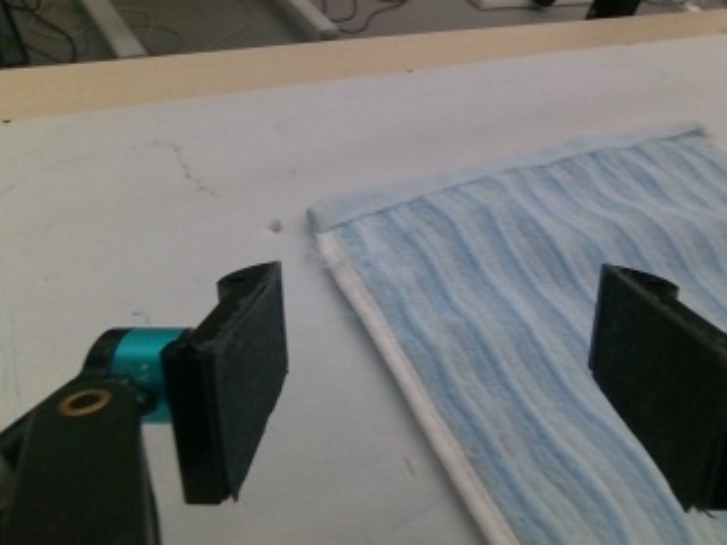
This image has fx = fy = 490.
The distance from the camera to the spot at pixel <235, 235> is 7 in.
The distance from the camera to the spot at pixel <560, 114> is 11 in.
The distance from the camera to the spot at pixel <716, 518> is 6 in.
The distance from the camera to the spot at pixel <155, 400> is 3 in.
The distance from the camera to the spot at pixel <716, 151> is 11 in.
The distance from the camera to the spot at pixel <582, 248> is 8 in.
The spot at pixel <378, 409> sits 6 in from the camera.
